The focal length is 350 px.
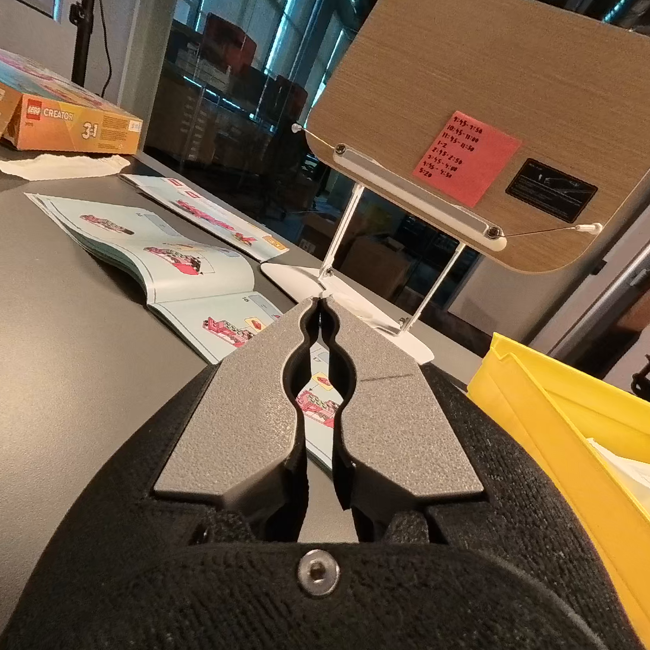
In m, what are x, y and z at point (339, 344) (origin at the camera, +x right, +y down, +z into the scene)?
(0.004, 0.006, 0.104)

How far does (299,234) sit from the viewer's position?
328.1 centimetres

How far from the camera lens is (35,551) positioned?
0.119m

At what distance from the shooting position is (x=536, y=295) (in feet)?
12.069

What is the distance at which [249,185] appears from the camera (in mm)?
4366

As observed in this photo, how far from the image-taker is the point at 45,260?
25.6cm

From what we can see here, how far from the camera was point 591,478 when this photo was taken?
15.7 centimetres

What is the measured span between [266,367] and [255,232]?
0.500 meters

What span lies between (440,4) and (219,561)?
53.4cm

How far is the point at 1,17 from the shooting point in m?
2.324

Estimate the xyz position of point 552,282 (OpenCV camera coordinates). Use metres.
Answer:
(2.328, -0.430, 3.601)

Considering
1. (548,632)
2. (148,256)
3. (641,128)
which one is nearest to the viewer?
(548,632)

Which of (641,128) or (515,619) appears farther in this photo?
(641,128)

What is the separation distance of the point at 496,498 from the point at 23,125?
0.545 meters

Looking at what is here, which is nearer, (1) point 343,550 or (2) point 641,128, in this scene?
(1) point 343,550

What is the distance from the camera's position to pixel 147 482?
0.066 m

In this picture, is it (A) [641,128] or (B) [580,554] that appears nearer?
(B) [580,554]

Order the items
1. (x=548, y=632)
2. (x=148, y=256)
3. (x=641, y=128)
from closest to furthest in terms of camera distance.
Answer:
(x=548, y=632)
(x=148, y=256)
(x=641, y=128)

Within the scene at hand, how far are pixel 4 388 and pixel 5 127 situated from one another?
362mm

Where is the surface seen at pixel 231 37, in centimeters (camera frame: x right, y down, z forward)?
(-93.2, -283.4, 347.9)

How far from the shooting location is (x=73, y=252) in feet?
0.927

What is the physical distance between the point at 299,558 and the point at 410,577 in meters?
0.016
